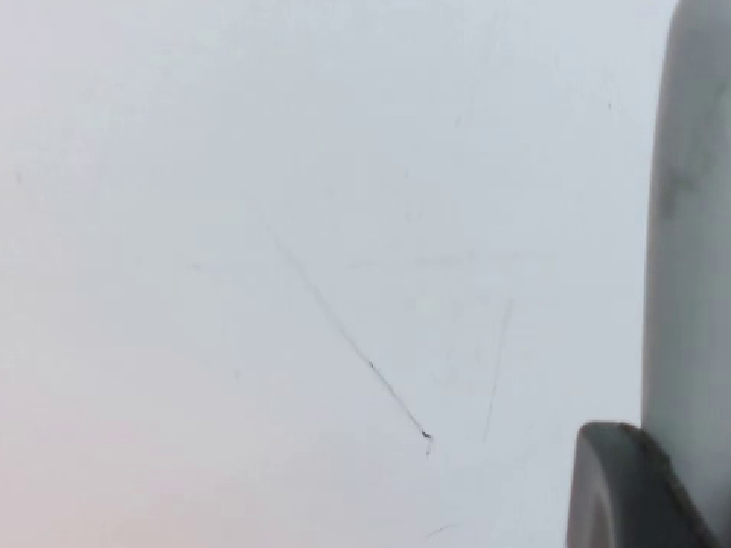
how far away is the point at (585, 503) from the camera in this shot
Answer in m. -> Around 0.108 m
From this vantage point, how far off is the point at (424, 223) (m)? -> Around 0.299 m
I'd like the distance from the camera to the point at (215, 206). Answer in m. -> Around 0.267 m
Let me know the depth of the point at (43, 521). Answer in m. -> Around 0.263 m
I need the actual distance from the point at (215, 206) to the point at (148, 311), not the on-screen one. Answer in m. -> Around 0.036 m
the depth at the point at (40, 230) (m)? -> Around 0.244 m
The point at (40, 230) and the point at (596, 28): distance (m)? -> Around 0.188 m
Give me the depth of the point at (148, 311). Answer in m. -> Around 0.265 m
